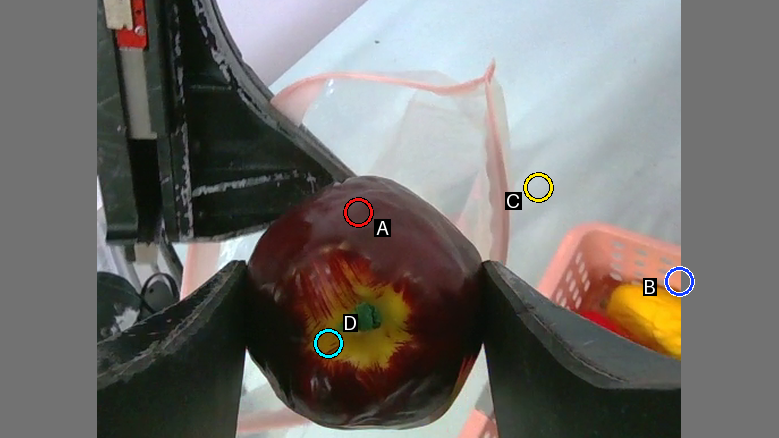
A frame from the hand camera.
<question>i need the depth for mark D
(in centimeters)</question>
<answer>10.6</answer>
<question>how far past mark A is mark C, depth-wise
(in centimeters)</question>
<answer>33.0</answer>
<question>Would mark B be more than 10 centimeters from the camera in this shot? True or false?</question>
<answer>True.</answer>
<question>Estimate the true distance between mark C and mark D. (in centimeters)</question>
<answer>37.9</answer>
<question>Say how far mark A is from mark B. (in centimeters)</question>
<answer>28.1</answer>
